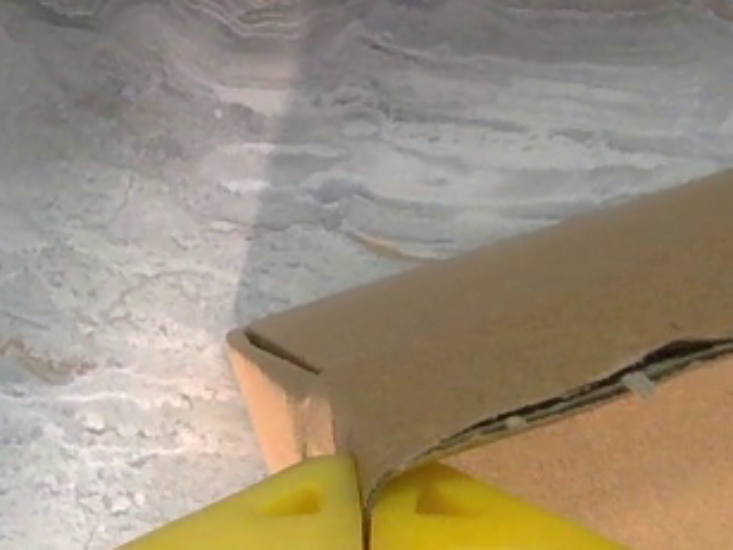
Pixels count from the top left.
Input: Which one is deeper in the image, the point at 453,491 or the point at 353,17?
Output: The point at 353,17.
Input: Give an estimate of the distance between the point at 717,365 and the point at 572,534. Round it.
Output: 0.05 meters.
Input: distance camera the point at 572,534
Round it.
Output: 0.08 meters.
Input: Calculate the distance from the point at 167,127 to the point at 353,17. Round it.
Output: 0.06 meters.
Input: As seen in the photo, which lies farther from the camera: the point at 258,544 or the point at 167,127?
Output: The point at 167,127.
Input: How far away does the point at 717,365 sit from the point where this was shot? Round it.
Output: 0.11 meters.
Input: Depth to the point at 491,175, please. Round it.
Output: 0.27 meters.
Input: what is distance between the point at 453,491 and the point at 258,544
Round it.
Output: 0.02 meters.
